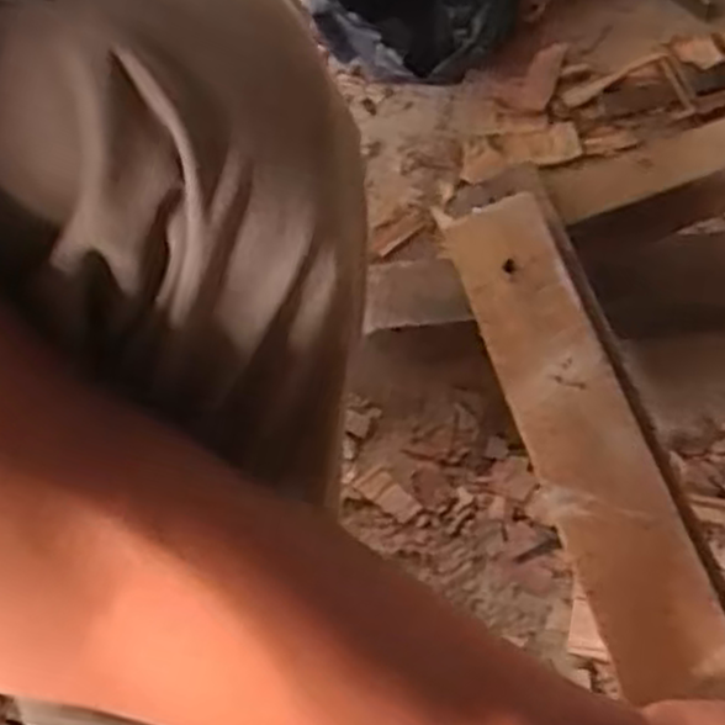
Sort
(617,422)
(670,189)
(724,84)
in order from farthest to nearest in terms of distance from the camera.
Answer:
(724,84) > (670,189) > (617,422)

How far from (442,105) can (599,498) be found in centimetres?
46.8

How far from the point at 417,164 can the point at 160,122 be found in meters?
0.600

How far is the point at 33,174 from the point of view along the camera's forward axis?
218 mm

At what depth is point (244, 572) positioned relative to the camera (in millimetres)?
259

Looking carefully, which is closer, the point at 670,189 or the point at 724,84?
the point at 670,189

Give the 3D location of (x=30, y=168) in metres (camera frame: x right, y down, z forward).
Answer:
(-0.069, -0.042, 0.217)

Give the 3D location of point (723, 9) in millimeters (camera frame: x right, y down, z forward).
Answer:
(331, -326, 840)

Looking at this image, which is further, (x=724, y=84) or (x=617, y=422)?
(x=724, y=84)

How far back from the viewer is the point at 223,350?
0.264 metres

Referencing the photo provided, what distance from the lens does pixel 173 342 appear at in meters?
0.255

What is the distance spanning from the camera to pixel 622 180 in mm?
602

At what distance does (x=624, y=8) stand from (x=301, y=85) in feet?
2.401

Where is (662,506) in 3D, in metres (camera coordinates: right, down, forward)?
(0.146, 0.070, 0.463)

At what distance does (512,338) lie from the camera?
1.718 ft

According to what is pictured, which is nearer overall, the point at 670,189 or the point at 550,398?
the point at 550,398

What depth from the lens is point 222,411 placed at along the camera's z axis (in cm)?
26.8

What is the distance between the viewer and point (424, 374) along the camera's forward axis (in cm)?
69.6

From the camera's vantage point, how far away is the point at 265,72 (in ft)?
0.775

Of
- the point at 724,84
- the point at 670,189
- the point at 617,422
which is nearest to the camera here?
the point at 617,422

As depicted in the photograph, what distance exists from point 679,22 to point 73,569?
80.1cm

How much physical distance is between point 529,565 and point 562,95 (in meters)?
0.404

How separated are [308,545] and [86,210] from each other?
0.111m
